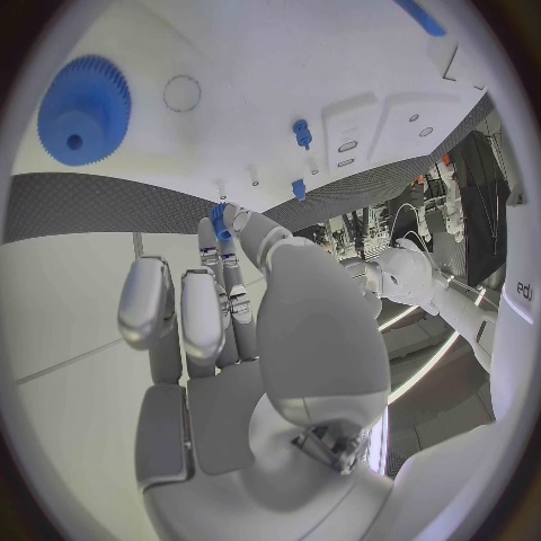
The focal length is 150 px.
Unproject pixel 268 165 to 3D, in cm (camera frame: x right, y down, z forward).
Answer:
(0.4, -10.3, 17.0)

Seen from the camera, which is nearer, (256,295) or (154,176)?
(154,176)

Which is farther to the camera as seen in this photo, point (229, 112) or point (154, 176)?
point (154, 176)

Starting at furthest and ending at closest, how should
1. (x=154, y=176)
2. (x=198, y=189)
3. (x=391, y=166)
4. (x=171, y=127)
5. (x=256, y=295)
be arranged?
(x=256, y=295), (x=391, y=166), (x=198, y=189), (x=154, y=176), (x=171, y=127)

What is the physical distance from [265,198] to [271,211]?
0.08 m

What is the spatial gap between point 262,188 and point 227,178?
6.8 centimetres

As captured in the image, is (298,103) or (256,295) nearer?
(298,103)

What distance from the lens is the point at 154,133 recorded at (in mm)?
76

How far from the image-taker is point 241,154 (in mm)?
139

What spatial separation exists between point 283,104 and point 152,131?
9.9cm

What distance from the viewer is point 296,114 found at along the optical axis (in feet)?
0.34

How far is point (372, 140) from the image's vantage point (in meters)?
0.14

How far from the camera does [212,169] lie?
146 millimetres

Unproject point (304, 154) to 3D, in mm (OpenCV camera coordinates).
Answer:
(48, -114, 164)

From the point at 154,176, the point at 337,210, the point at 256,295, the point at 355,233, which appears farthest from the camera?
the point at 256,295

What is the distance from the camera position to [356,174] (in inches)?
9.73

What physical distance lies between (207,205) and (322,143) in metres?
0.18

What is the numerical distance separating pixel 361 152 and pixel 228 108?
0.18 metres

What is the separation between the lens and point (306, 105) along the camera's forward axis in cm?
9.5

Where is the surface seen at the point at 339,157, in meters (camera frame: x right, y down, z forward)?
(0.098, -0.121, 0.168)

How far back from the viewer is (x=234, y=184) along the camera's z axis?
189 millimetres

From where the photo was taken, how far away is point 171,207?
0.653 feet

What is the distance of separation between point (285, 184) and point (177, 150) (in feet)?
0.56
